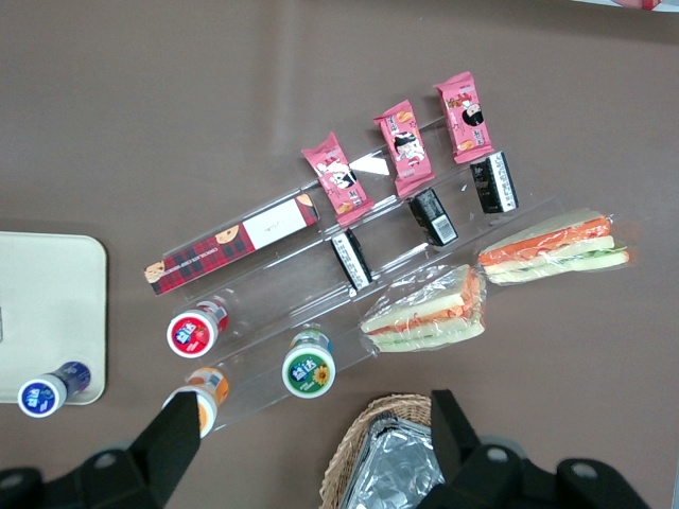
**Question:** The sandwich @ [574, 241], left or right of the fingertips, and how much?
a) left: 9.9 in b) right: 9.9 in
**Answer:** b

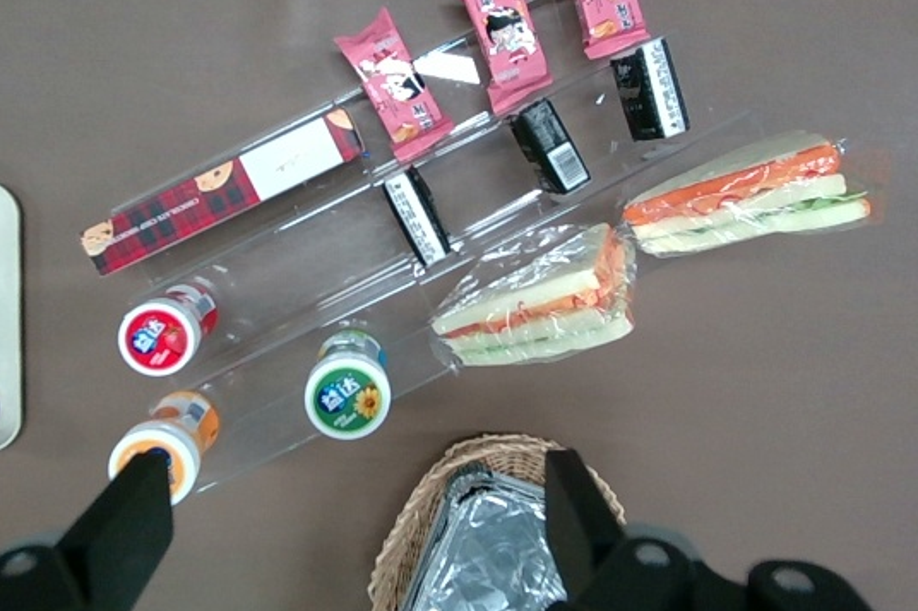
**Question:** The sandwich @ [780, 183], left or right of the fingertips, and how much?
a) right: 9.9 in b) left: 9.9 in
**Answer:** a

